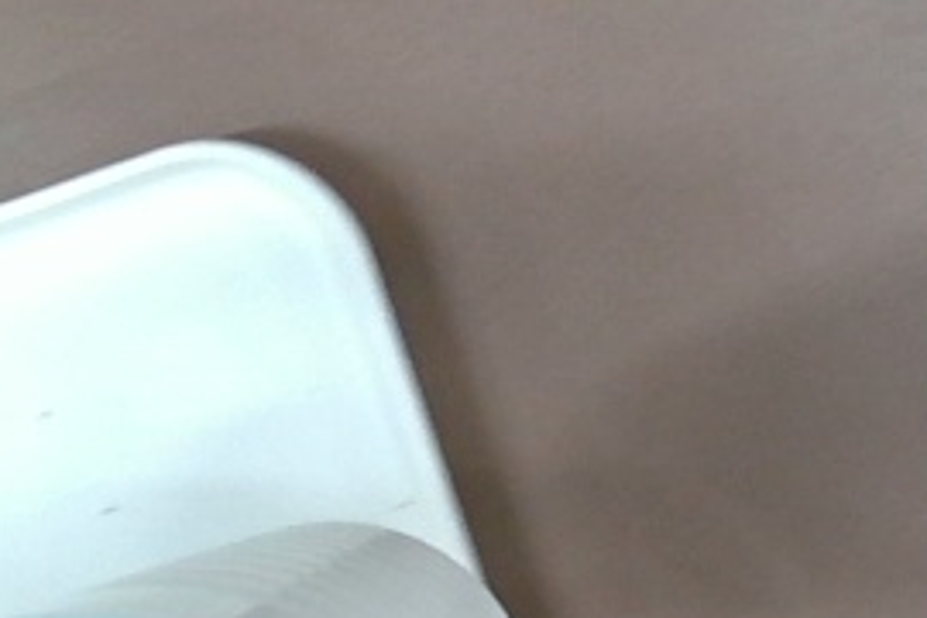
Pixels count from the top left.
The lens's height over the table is 27.0 cm.
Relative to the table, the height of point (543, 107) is 0.0 cm.
